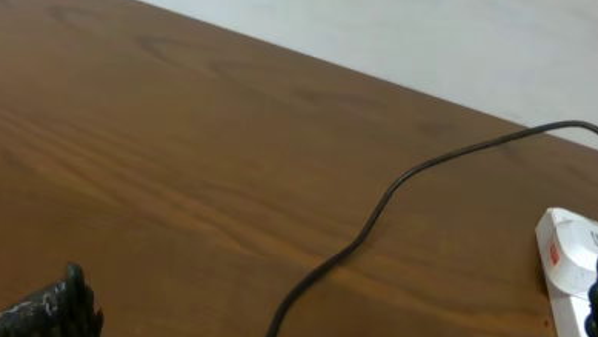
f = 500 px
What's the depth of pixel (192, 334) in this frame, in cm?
Looks like 28.0 centimetres.
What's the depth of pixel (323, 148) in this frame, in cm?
Close to 45.7 centimetres.
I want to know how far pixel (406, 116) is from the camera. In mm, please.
542 millimetres or so.
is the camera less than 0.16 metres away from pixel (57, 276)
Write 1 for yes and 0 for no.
0
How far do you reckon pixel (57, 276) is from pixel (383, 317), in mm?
They're about 192 millimetres apart.
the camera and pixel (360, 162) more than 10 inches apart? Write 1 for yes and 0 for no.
1
